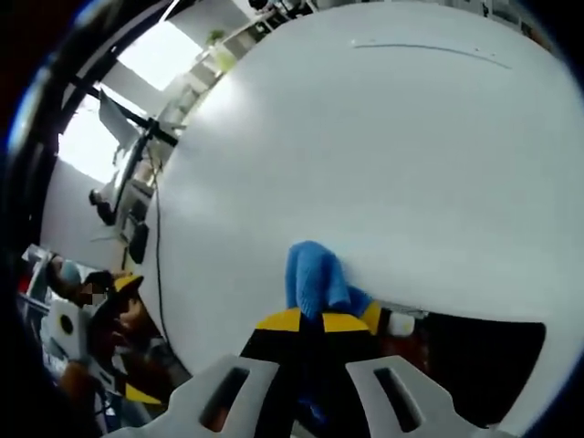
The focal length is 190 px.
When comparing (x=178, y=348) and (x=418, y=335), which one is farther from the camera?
(x=178, y=348)

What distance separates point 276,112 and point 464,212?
255 mm

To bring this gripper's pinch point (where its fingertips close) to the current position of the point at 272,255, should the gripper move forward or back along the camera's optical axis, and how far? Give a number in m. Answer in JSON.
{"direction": "forward", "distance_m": 0.044}

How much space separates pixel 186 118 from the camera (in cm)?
314.9

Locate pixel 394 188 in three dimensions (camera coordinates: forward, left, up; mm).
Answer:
(138, -72, 28)

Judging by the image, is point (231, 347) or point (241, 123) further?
point (241, 123)

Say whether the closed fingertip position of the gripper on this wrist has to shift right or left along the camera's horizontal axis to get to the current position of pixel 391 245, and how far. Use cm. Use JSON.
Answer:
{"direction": "right", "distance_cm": 5.3}

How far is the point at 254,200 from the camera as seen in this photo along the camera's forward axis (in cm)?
20.2

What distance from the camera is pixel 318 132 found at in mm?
191

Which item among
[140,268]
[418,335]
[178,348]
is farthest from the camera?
[140,268]

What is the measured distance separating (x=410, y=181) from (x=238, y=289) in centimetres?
18.5

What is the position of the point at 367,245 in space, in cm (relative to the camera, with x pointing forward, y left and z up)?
(13.6, -4.8, -1.7)

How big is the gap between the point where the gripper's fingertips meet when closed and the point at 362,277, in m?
0.036

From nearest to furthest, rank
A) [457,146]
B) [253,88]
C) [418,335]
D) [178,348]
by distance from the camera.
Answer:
[418,335] < [457,146] < [178,348] < [253,88]

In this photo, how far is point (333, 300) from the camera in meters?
0.100

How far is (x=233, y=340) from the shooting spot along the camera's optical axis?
163 mm

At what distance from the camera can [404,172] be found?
137mm

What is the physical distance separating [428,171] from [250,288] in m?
0.189

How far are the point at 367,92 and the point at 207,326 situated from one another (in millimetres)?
334

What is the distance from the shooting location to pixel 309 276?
0.110 m

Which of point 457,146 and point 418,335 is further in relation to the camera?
point 457,146

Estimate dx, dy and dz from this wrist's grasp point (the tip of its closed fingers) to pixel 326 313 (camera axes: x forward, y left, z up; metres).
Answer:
(-0.030, -0.002, 0.006)

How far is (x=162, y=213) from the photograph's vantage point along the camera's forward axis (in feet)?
1.074

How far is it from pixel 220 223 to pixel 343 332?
0.191 metres

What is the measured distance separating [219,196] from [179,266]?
126mm

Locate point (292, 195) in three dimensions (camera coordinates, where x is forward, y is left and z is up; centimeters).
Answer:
(18.1, 1.0, 2.6)

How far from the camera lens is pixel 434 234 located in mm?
115
